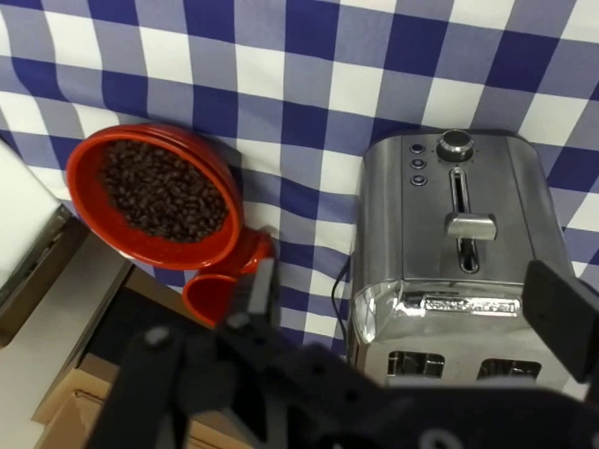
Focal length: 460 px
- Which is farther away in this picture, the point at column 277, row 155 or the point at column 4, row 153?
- the point at column 4, row 153
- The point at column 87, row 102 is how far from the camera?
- 0.436 m
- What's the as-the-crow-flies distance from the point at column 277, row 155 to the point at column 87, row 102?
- 0.183 m
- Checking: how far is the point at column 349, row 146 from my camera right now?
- 0.415 m
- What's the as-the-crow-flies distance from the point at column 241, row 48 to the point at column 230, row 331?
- 0.311 m
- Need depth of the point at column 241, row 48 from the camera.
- 0.372 m
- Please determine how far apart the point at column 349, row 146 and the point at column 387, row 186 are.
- 0.091 m
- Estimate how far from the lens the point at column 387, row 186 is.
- 0.337 m
